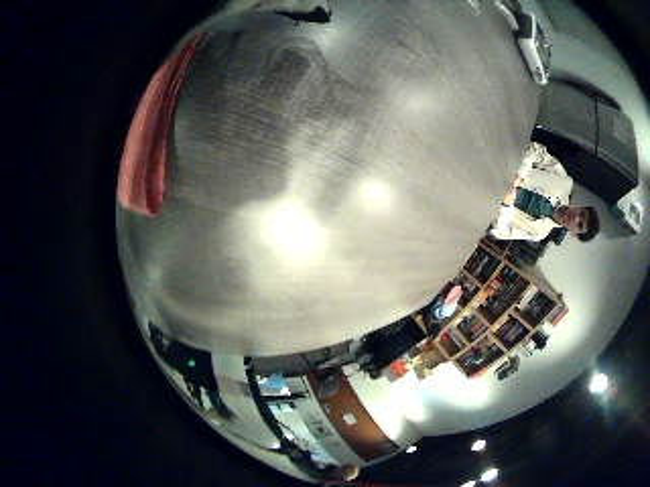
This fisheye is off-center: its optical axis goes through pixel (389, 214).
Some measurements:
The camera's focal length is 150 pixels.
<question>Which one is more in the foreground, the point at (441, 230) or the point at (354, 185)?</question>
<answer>The point at (354, 185), by the look of it.</answer>
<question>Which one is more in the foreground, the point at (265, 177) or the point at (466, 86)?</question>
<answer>The point at (265, 177), by the look of it.</answer>
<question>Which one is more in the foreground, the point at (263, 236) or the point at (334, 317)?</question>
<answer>The point at (263, 236), by the look of it.</answer>
